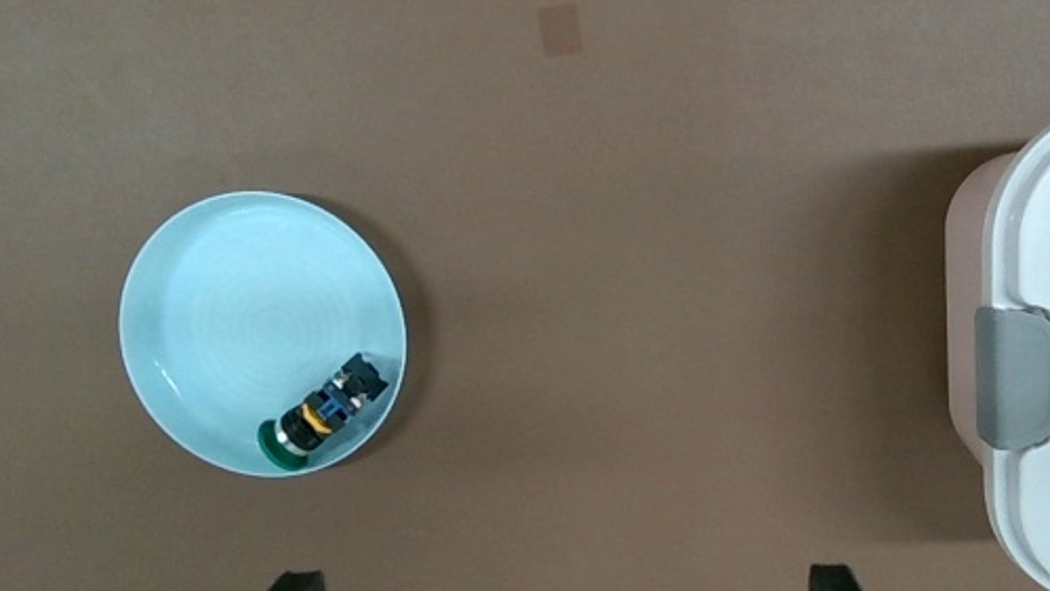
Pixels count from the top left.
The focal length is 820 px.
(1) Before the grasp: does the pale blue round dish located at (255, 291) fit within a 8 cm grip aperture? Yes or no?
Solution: no
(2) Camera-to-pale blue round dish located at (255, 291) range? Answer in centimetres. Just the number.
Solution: 52.9
